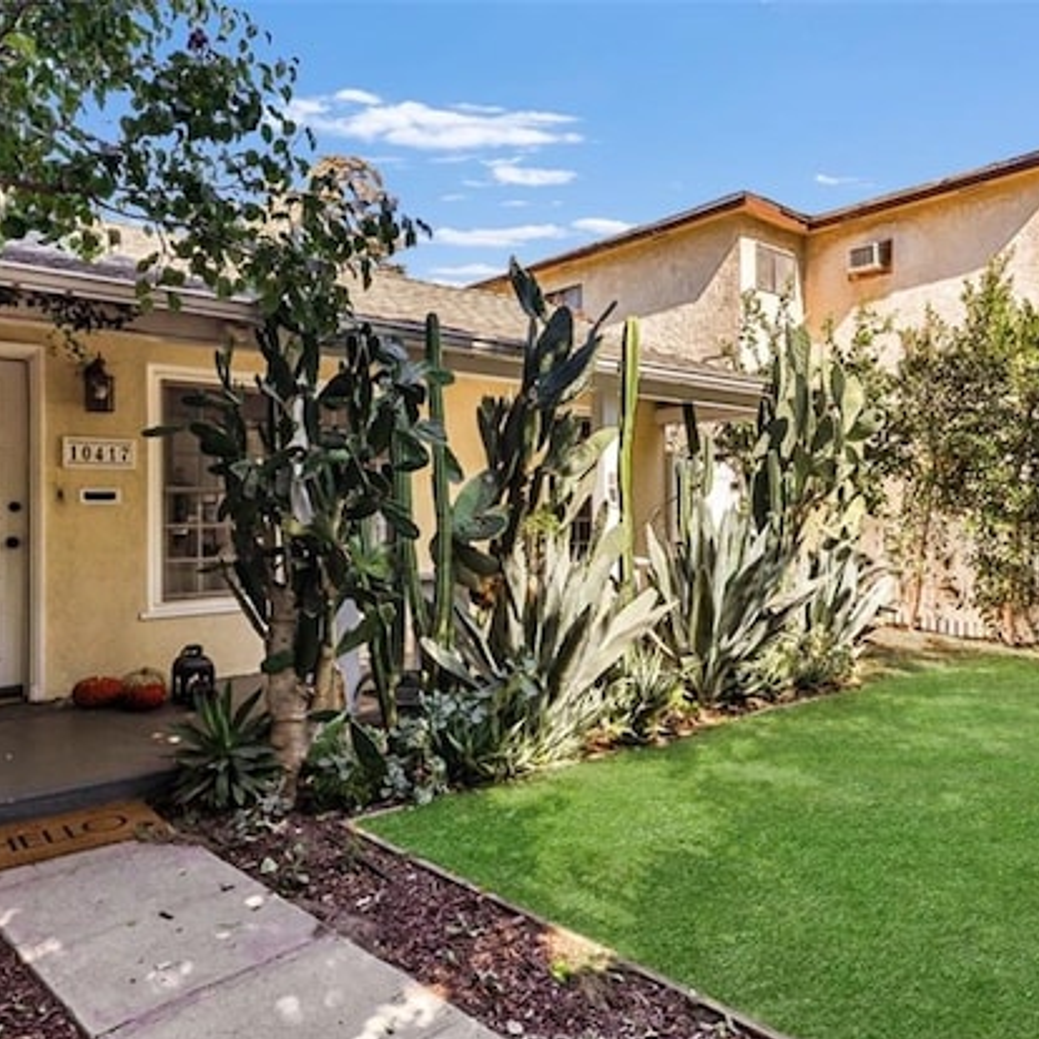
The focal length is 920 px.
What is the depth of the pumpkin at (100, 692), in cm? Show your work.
Edge pixels: (70, 692), (122, 692)
Actual size ≈ 35.8 cm
Apparent size = 122 − 70 = 52 px
Distance from the camera = focal length × actual size / apparent size = 920 × 35.8 / 52 = 633.4 cm
